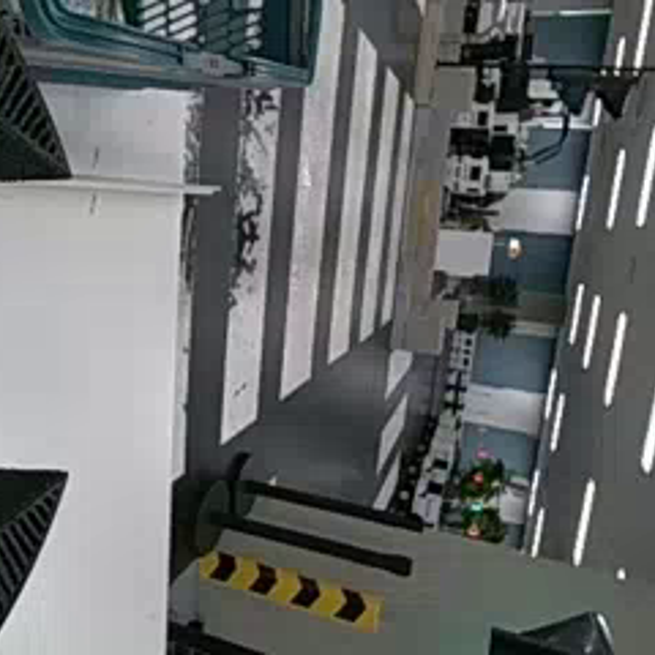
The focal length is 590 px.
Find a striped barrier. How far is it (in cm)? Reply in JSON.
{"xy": [345, 607], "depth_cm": 236.9}
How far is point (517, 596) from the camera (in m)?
2.535
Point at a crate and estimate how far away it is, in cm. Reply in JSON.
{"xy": [214, 36], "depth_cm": 45.0}
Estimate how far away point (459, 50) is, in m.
6.161
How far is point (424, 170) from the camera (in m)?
6.763
